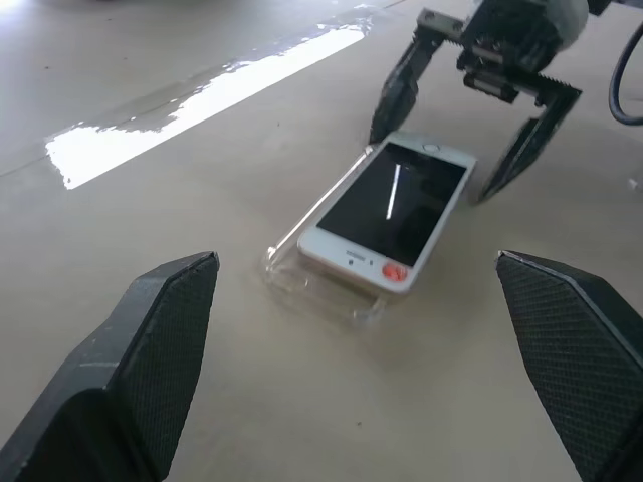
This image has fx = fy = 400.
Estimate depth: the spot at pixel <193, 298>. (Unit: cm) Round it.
About 8 cm.
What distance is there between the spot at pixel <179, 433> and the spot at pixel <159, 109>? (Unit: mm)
Straight line: 227 mm.
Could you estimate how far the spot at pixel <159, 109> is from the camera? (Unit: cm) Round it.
25 cm from the camera.
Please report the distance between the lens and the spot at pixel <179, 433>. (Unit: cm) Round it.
Somewhere near 7 cm.
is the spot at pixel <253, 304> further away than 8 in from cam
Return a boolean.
False
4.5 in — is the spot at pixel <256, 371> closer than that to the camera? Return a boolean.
False
